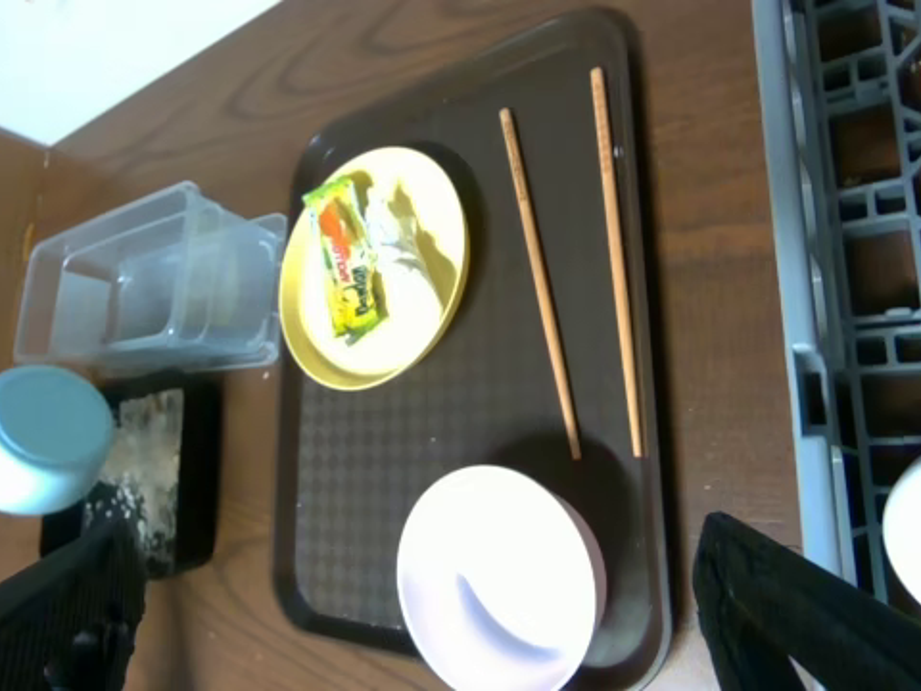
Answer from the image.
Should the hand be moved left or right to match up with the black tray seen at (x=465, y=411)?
Right

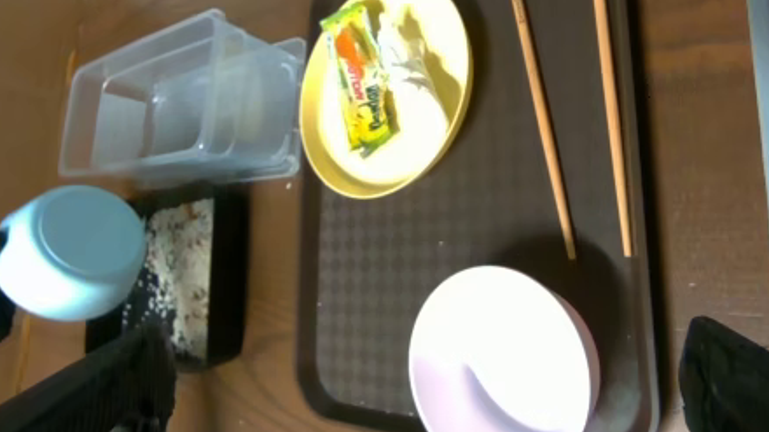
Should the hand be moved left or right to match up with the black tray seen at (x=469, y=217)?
Right

